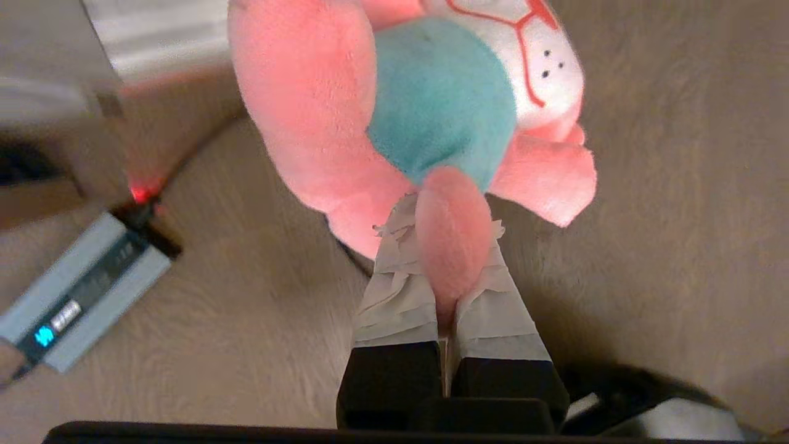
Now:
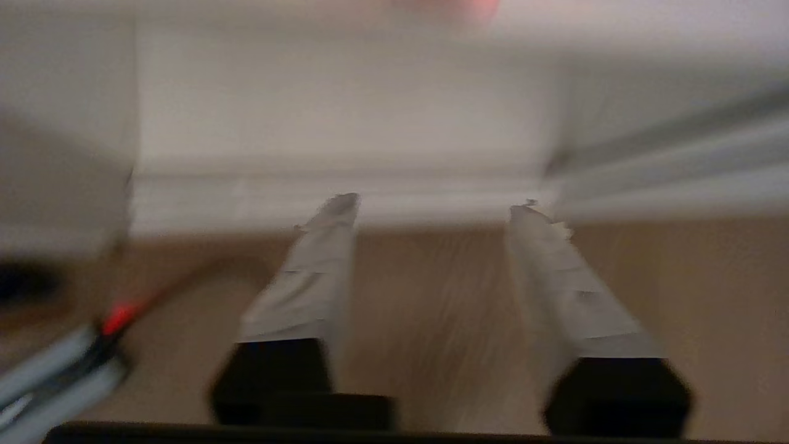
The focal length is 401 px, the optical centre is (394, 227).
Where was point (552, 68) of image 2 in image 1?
out of view
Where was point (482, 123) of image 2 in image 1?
out of view
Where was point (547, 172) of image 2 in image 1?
out of view
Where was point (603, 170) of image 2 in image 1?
out of view
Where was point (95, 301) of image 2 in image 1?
[107, 180]
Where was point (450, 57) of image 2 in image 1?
out of view
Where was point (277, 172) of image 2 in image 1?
out of view
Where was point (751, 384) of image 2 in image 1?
out of view
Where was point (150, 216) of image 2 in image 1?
[130, 52]
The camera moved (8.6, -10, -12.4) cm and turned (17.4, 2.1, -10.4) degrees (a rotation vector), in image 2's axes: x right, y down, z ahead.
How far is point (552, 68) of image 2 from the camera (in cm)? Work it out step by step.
Match in image 1: out of view, so can't triangulate
Estimated depth ≈ 85.1 cm
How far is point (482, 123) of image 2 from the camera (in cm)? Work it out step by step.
Match in image 1: out of view, so can't triangulate
Estimated depth ≈ 80.3 cm
